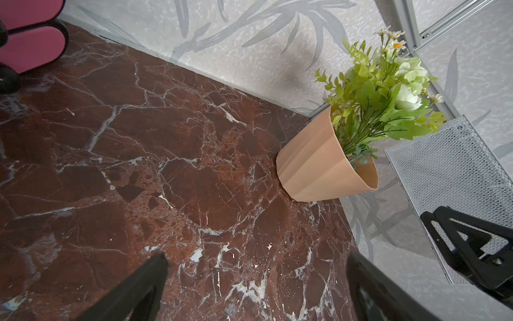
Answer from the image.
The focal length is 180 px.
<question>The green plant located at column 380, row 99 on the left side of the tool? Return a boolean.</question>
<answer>false</answer>
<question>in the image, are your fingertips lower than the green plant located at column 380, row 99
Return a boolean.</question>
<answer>true</answer>
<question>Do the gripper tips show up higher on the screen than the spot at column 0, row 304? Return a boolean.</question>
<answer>true</answer>
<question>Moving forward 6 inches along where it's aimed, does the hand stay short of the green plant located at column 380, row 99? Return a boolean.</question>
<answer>true</answer>
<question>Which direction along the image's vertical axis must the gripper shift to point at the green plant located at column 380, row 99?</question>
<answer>up</answer>
